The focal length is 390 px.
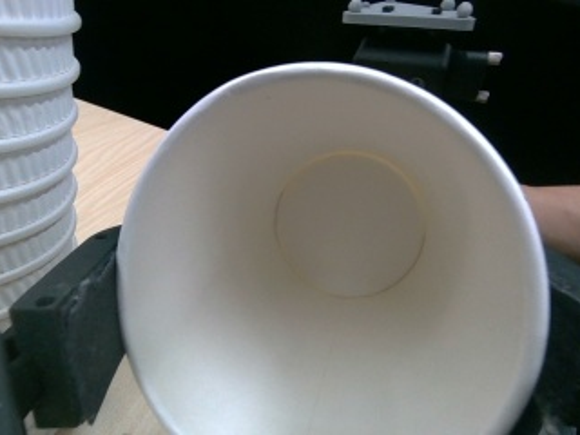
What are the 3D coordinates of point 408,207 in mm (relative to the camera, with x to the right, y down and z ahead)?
(29, -2, 100)

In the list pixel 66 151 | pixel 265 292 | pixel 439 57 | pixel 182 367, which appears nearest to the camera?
pixel 182 367

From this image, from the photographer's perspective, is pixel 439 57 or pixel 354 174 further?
pixel 439 57

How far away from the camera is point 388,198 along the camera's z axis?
10.1 centimetres

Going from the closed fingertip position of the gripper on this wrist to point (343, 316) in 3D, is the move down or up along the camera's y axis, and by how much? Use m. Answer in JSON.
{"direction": "down", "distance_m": 0.020}

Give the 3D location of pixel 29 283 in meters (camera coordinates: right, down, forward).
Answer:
(-0.090, 0.023, 0.129)

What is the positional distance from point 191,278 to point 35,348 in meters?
0.034

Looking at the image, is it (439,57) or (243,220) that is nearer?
(243,220)

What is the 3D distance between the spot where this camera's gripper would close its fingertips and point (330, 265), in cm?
1.3

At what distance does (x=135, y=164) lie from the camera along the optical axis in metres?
0.442

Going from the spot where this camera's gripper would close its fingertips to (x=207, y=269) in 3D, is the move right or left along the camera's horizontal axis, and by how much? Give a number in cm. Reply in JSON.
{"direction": "left", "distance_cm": 2.2}

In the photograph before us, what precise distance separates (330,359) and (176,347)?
3.8cm

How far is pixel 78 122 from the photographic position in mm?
493

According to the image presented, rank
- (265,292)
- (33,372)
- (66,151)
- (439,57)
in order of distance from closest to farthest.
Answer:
(33,372)
(265,292)
(66,151)
(439,57)

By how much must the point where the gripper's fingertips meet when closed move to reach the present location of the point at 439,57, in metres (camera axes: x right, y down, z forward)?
(0.063, -0.078, 0.063)

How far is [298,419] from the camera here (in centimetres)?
8.4

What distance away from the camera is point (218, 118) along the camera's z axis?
0.071 meters

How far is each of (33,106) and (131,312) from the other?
0.072m

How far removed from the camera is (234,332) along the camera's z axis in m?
0.094

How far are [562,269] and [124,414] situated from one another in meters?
0.209

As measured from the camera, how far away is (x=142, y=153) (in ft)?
1.547

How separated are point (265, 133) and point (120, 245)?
0.120 ft

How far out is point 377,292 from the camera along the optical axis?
117mm

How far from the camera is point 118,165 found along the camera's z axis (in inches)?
16.72

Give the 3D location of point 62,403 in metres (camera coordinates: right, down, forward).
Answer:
(-0.037, 0.030, 0.062)

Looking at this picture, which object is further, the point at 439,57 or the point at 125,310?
the point at 439,57
